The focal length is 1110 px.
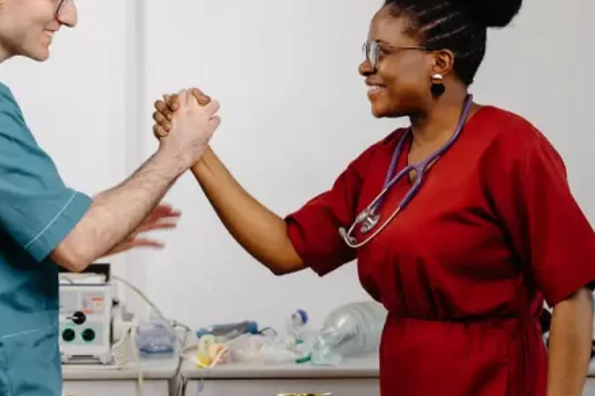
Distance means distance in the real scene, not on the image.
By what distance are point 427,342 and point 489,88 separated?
1495mm

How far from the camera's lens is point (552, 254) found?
1740 millimetres

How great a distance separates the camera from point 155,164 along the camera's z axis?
1.77 m

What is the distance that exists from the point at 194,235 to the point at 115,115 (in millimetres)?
401

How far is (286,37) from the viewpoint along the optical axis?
3163 mm

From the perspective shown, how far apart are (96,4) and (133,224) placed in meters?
1.61

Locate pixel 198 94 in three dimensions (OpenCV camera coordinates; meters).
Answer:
(-0.17, -0.18, 1.95)

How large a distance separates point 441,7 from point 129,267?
1557 millimetres

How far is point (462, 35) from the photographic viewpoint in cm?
188

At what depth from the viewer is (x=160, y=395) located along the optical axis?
2.72 meters

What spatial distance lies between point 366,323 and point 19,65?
47.5 inches

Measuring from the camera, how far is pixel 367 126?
3171 mm

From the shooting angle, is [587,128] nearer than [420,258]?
No

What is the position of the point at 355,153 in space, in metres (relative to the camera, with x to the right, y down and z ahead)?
(0.17, -0.13, 3.17)

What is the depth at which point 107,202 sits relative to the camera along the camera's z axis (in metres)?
1.66

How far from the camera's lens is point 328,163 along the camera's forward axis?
3.18 meters

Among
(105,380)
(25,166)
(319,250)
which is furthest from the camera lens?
(105,380)

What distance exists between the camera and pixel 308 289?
3183mm

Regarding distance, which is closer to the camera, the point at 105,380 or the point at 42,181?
the point at 42,181

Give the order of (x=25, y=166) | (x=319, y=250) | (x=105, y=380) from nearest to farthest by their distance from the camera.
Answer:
(x=25, y=166) < (x=319, y=250) < (x=105, y=380)

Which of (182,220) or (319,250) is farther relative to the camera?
(182,220)

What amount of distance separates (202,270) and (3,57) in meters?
1.52

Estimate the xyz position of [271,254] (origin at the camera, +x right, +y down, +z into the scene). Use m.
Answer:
(-0.05, 0.10, 2.07)
